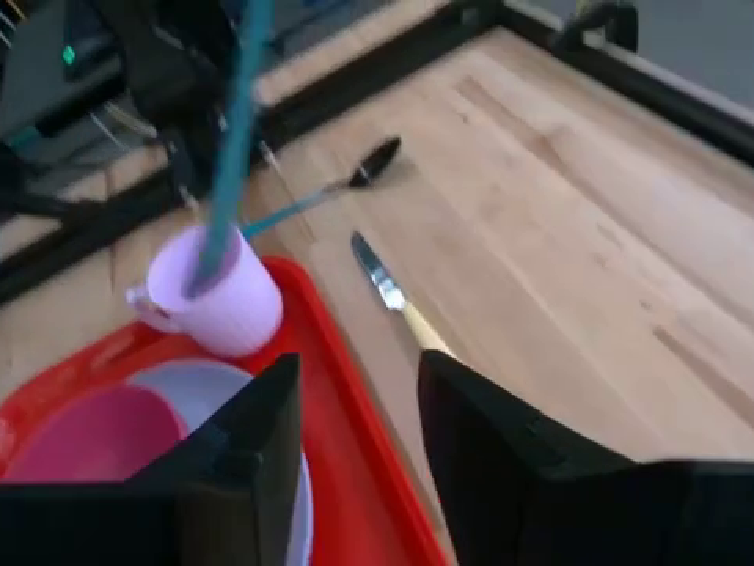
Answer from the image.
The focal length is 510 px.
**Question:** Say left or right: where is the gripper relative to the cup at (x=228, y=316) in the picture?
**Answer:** Right.

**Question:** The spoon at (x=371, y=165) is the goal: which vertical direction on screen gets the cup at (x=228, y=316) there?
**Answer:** Up.

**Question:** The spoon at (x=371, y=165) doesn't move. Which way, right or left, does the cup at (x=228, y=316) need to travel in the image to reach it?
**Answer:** Right.

